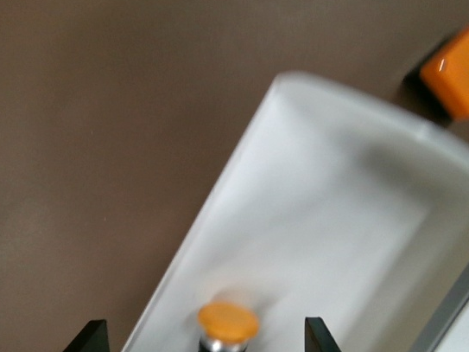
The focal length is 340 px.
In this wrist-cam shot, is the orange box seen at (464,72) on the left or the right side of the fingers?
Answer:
Looks like right.
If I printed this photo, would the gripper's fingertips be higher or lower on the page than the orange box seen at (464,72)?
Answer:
In the photo, the gripper's fingertips appear lower than the orange box seen at (464,72).
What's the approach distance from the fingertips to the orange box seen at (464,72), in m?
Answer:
Approx. 0.218 meters.
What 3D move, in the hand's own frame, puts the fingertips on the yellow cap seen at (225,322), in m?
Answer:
Move the gripper 0.009 meters right, 0.077 meters down and 0.159 meters forward.
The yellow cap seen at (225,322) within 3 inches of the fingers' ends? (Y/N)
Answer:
N.
